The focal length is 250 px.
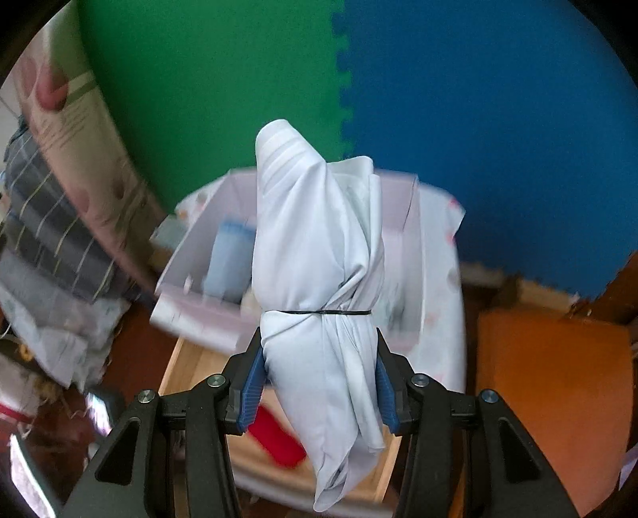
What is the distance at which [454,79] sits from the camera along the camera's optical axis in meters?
0.29

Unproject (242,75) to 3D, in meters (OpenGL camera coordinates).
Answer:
(-0.163, 0.415, -0.384)

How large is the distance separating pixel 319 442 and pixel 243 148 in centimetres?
62.0

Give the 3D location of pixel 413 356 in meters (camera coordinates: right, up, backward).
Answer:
(0.118, -0.109, -0.275)

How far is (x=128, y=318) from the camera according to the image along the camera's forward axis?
858 millimetres

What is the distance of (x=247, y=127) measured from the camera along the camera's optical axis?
491 mm

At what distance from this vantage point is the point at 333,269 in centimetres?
9.3

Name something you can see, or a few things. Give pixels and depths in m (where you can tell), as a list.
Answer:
- thin black band (319,312)
- open drawer (176,365): 0.272 m
- open white box (207,319)

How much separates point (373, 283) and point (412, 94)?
0.45 meters

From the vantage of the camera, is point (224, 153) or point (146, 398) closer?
point (146, 398)

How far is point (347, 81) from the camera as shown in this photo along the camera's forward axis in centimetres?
36.4

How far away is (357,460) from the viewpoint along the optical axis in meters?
0.09

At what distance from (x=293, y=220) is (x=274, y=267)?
0.067 feet

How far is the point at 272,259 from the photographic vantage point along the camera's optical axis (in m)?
0.10

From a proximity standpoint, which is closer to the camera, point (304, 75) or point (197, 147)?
point (304, 75)

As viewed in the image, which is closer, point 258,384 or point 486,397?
point 486,397

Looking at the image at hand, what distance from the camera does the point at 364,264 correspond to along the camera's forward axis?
94 millimetres
